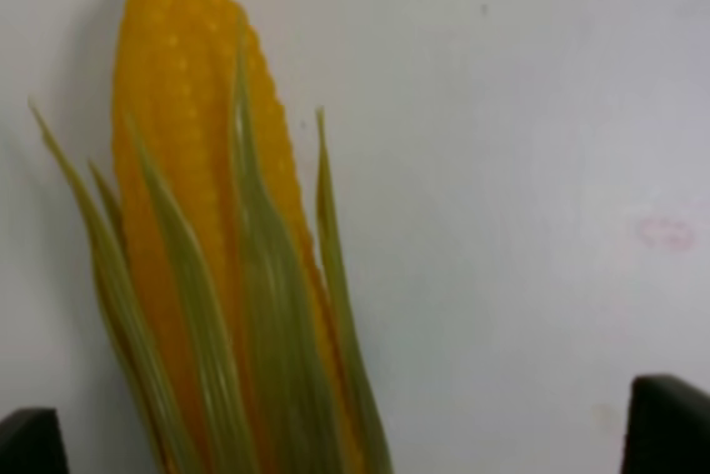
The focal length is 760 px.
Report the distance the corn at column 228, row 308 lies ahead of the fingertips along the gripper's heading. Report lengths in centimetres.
2.0

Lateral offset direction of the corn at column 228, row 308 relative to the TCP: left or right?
left

